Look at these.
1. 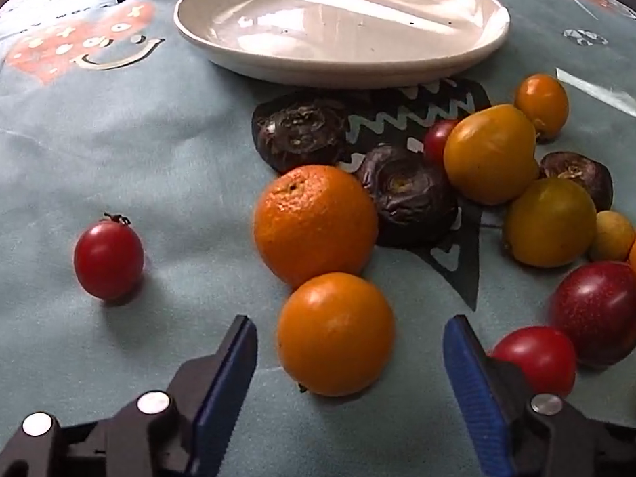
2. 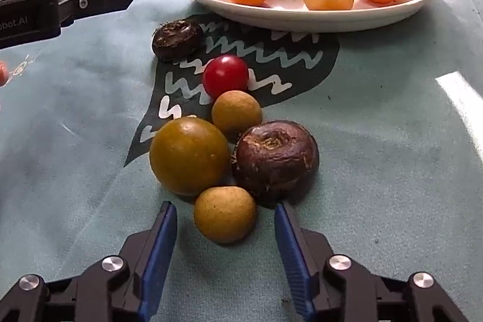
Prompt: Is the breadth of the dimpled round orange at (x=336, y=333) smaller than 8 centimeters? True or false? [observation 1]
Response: true

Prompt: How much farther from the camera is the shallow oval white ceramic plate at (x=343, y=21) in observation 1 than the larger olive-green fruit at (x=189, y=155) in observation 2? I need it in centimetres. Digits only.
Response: 18.4

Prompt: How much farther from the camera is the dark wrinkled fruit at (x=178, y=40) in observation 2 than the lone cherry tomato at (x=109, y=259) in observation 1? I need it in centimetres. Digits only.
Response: 7.0

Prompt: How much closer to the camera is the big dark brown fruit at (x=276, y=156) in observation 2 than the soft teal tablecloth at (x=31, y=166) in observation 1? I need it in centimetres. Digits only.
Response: 6.9

